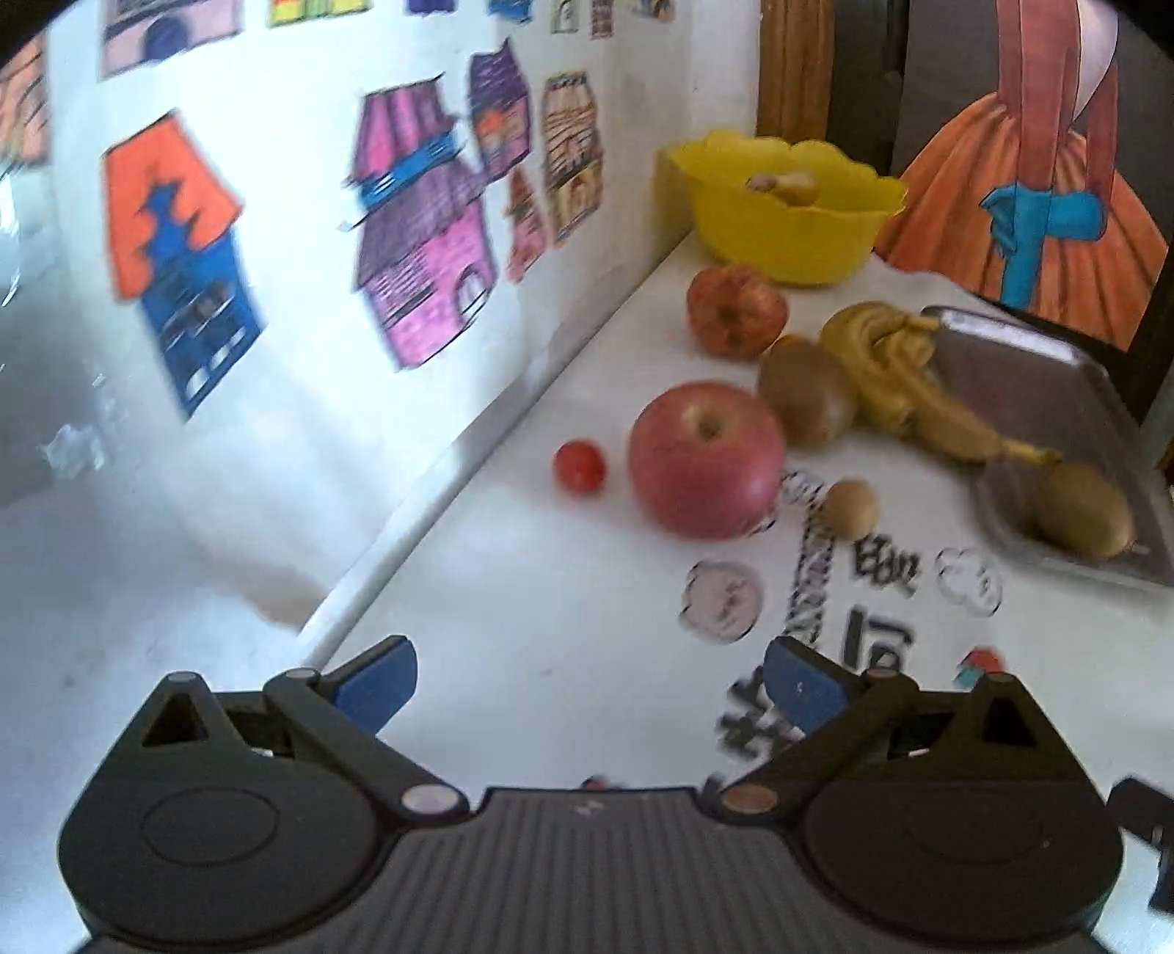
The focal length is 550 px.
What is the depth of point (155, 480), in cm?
11.3
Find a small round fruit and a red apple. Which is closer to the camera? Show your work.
Small round fruit: pixel (580, 468), depth ≈ 24.9 cm
Red apple: pixel (706, 445), depth ≈ 20.8 cm
Comparison: 20.8 < 24.9
Closer: red apple
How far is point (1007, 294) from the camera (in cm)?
64.7
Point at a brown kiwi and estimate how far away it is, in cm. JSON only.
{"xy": [805, 385], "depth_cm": 25.7}
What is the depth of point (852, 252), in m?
0.380
